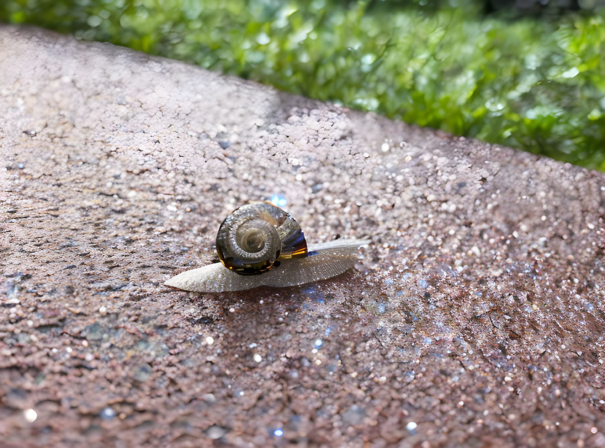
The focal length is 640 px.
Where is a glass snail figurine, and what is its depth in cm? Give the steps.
Position in the image: (267, 255)
Endpoints: (164, 284), (367, 242)
Apparent size = sqrt((367 - 164)**2 + (284 - 242)**2) = 207 px
Physical size ~ 5.0 cm
Depth = focal length * physical size / apparent size = 640 * 5.0 / 207 = 15.5 cm
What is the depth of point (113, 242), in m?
0.163
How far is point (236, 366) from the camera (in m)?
0.135
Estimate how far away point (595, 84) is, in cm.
19.8
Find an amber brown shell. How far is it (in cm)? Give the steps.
Position in the image: (259, 238)
Endpoints: (216, 245), (302, 232)
Apparent size = sqrt((302 - 216)**2 + (245 - 232)**2) = 87 px
Physical size ~ 2.1 cm
Depth = focal length * physical size / apparent size = 640 * 2.1 / 87 = 15.4 cm
